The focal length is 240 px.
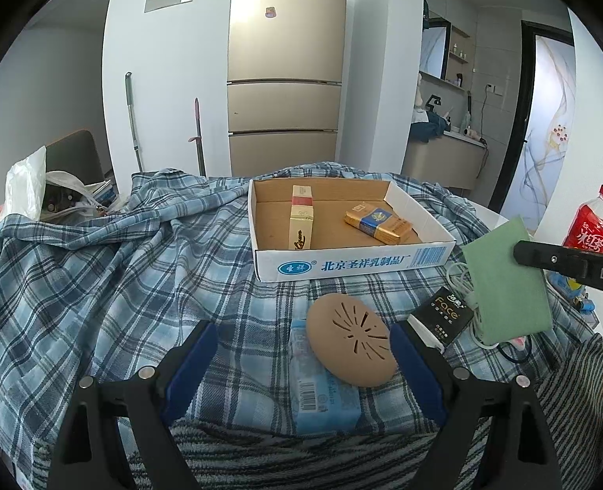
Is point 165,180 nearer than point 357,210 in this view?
No

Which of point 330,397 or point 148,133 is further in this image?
point 148,133

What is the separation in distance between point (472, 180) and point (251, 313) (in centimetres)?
199.8

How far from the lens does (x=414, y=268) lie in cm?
26.6

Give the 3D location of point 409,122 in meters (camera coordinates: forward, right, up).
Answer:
(1.193, 0.634, 0.731)

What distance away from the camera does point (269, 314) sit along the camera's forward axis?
20.5cm

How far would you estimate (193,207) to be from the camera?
32.0 centimetres

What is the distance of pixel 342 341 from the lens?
146 millimetres

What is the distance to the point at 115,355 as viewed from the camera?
14.7 centimetres

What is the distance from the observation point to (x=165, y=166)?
4.677 ft

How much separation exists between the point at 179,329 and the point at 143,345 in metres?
0.038

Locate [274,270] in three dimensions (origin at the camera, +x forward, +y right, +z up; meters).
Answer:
(0.225, -0.025, -0.024)

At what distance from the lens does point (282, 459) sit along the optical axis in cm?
8.8

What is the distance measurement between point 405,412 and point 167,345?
19.5cm

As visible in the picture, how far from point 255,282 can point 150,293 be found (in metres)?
0.115

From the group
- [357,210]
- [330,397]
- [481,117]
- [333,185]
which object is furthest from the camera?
[481,117]

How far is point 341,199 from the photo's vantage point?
396 millimetres

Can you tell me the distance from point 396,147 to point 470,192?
3.599 ft

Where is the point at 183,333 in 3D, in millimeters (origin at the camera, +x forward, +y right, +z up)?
(165, -93, -69)

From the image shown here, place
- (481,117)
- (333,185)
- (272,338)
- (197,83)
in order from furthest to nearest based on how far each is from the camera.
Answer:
(481,117)
(197,83)
(333,185)
(272,338)

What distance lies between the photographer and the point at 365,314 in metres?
0.189

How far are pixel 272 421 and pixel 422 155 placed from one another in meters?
1.578

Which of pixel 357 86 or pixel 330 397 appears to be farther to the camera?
pixel 357 86
